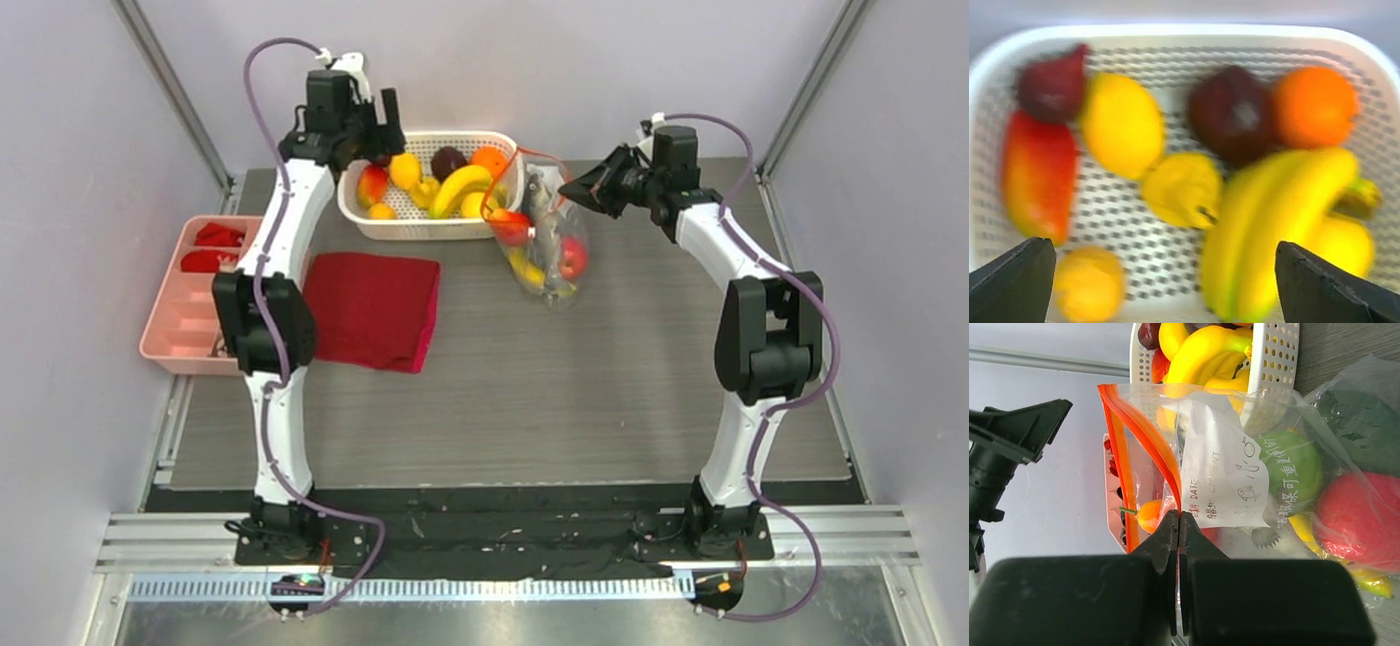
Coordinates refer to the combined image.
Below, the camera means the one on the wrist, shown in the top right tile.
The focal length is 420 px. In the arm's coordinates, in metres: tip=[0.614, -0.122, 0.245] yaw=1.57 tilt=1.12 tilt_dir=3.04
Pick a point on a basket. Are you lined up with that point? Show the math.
Basket: pixel (1183, 36)
Going straight down, the gripper lands at: (1121, 274)
Gap right in the image ≈ 0.039 m
Gap up in the image ≈ 0.177 m
Image right, in the arm's axes = (cos(yaw), sin(yaw)) = (cos(1.57), sin(1.57)) = (0.001, 1.000)
Image up, in the arm's axes = (-sin(yaw), cos(yaw)) = (-1.000, 0.001)
Move = gap right × image right + gap up × image up = 0.039 × (0.001, 1.000) + 0.177 × (-1.000, 0.001) = (-0.177, 0.039) m
Goal = tip + move = (0.614, -0.122) + (-0.177, 0.039) = (0.437, -0.083) m
Length of the move = √((-0.177)² + 0.039²) = 0.181 m
Lined up (within 0.02 m)? 0.181 ≥ 0.02, so no
